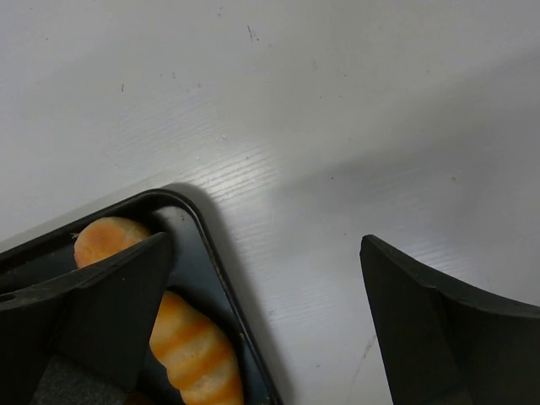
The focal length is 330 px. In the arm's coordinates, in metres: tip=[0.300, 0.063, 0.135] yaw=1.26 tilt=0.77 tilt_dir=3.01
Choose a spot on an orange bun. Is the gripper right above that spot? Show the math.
Orange bun: at (110, 235)
Spot straight below the gripper: (297, 207)
Offset right in the picture ≈ -0.141 m
Offset up in the picture ≈ -0.021 m
Picture right, in the arm's axes = (cos(yaw), sin(yaw)) = (cos(1.26), sin(1.26)) = (0.306, 0.952)
Picture up, in the arm's axes = (-sin(yaw), cos(yaw)) = (-0.952, 0.306)
Move = offset right × picture right + offset up × picture up = -0.141 × (0.306, 0.952) + (-0.021) × (-0.952, 0.306) = (-0.023, -0.141) m
Goal = tip + move = (0.300, 0.063) + (-0.023, -0.141) = (0.277, -0.078) m
Distance to move = √((-0.023)² + (-0.141)²) = 0.143 m
Lined up (within 0.02 m)? 0.143 ≥ 0.02, so no
